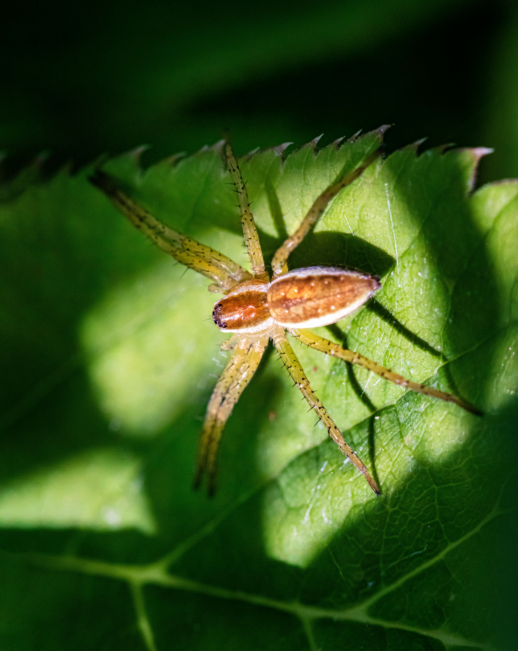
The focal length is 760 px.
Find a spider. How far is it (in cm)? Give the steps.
Position in the image: (270, 307)
Opposite edges: (98, 169), (379, 492)
Apparent size = sqrt((379 - 98)^2 + (492 - 169)^2) = 428 px
Real size ≈ 2.9 cm
Depth = focal length * real size / apparent size = 760 * 2.9 / 428 = 5.1 cm
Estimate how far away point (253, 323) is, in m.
0.05
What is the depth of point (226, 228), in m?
0.05
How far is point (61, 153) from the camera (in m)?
0.07
